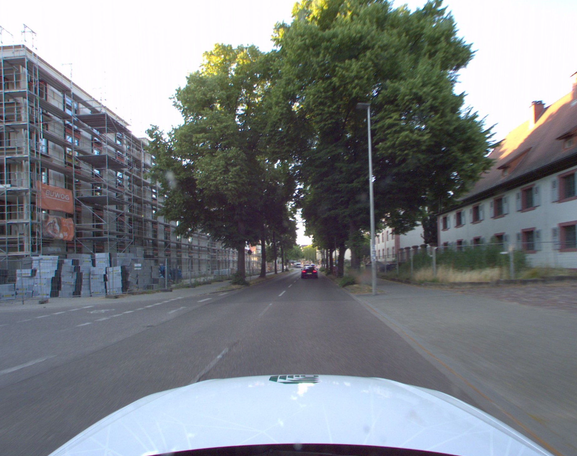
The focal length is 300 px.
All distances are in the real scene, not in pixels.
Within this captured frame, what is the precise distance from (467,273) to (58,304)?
18878mm

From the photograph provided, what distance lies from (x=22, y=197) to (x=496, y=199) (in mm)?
34757

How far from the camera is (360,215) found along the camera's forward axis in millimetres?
17807

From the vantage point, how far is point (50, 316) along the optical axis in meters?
10.2

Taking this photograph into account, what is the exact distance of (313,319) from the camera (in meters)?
7.67

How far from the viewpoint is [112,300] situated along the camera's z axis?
1412 cm

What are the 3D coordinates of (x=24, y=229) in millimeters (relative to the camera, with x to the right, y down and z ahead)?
(-17240, 124, 19885)

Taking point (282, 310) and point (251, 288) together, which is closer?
point (282, 310)

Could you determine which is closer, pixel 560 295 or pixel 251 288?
pixel 560 295

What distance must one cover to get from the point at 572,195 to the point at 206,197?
77.2 feet

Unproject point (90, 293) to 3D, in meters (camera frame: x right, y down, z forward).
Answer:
(-13.18, 4.30, 19.72)

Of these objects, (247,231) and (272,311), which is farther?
(247,231)

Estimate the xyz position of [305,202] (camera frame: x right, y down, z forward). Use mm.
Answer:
(1964, -2781, 34946)

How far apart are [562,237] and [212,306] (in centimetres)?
2069

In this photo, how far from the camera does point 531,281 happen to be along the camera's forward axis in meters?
12.7

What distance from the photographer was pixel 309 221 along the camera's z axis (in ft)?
126

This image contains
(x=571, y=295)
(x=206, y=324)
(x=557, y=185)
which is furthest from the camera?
(x=557, y=185)

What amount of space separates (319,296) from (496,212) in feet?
63.9

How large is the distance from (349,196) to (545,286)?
32.9 feet

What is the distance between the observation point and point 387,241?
2330 inches

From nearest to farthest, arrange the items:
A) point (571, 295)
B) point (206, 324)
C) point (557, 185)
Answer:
point (206, 324) → point (571, 295) → point (557, 185)

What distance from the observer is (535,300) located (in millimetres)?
8929

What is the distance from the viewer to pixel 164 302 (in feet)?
43.6
